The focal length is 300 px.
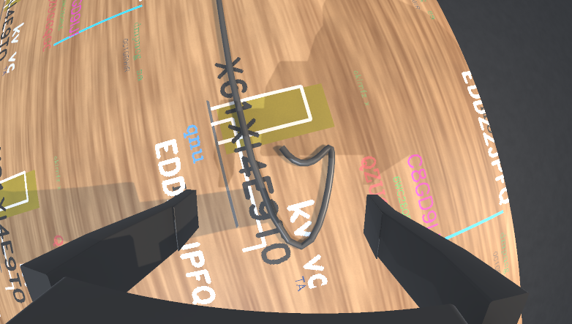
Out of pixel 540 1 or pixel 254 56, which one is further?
pixel 540 1

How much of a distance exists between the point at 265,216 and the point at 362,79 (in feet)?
0.421

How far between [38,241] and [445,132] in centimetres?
37.0

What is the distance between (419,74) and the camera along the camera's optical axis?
0.224 meters

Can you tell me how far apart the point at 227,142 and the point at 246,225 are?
0.061m

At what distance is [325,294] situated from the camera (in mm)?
201

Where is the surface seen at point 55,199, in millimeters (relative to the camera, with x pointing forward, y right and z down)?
(202, -199, 33)

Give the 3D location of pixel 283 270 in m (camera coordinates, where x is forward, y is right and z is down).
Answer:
(0.202, -0.002, 0.078)

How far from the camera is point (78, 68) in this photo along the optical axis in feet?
0.711

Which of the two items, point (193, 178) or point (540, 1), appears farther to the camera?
point (540, 1)

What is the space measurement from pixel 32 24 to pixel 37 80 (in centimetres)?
8.5

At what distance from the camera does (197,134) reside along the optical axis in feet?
0.697

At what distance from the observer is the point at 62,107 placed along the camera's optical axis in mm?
212

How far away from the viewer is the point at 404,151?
0.216 m

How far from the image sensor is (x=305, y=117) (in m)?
0.216

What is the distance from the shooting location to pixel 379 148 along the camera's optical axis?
0.215m

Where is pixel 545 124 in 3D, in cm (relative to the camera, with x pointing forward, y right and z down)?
(121.2, 146.0, -20.7)

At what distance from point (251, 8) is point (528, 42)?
75.94 inches

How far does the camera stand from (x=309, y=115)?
0.711ft
